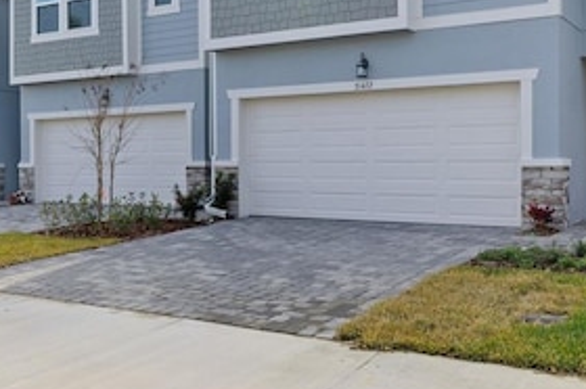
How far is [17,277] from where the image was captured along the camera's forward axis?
8429mm

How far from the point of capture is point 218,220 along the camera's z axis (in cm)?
1359

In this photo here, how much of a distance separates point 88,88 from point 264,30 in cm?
535

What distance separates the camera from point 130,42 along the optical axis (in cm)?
1581

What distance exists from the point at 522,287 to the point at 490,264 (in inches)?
51.0

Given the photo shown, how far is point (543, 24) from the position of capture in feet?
36.6

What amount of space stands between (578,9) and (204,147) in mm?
7434

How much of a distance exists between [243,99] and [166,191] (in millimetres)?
3364

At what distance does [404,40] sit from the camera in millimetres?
12153

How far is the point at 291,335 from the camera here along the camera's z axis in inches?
234

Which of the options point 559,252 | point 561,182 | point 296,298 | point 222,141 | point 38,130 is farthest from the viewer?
point 38,130

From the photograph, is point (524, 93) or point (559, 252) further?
point (524, 93)

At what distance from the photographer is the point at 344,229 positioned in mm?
11991

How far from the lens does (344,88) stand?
12.7 meters

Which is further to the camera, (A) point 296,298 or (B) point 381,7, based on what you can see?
(B) point 381,7

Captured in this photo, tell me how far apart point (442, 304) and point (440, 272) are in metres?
1.62

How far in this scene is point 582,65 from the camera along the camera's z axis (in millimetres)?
12558

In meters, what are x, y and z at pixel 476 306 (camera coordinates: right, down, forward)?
(1.57, 0.96, 6.53)

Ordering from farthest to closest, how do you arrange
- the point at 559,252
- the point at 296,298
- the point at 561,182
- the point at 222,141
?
the point at 222,141 → the point at 561,182 → the point at 559,252 → the point at 296,298

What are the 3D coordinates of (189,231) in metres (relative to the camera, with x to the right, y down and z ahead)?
(-1.77, 0.61, 12.28)

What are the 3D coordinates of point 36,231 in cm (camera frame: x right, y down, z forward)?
(-446, 63, 1237)

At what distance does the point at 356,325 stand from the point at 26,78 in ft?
45.0

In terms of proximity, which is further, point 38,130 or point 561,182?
point 38,130
